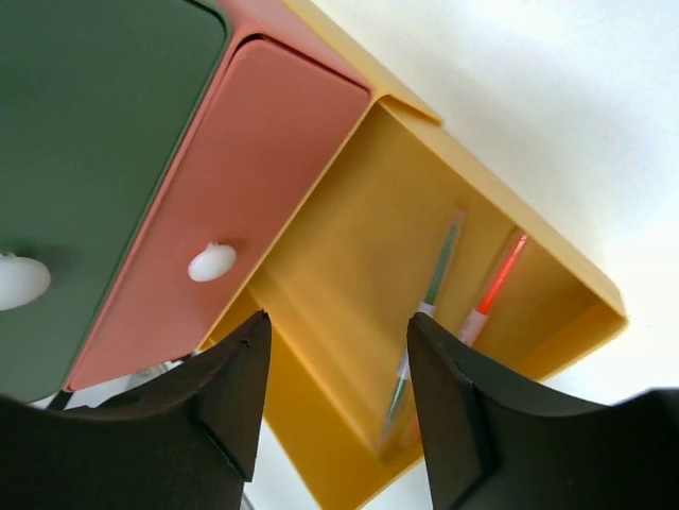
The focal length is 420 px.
From where the picture was taken, pixel (616, 208) is about 19.1 centimeters away.
The camera sees pixel (281, 491) at a depth of 32.8 centimeters.
The distance between the lens and pixel (329, 480) is 24.0 centimeters.
Judging by eye, pixel (549, 363) is 16.5 centimeters from the camera.
The Euclidean distance from pixel (625, 321) to pixel (135, 397) measures 15.0 centimeters.
The distance from the camera to pixel (625, 321) is 14.2 centimeters.
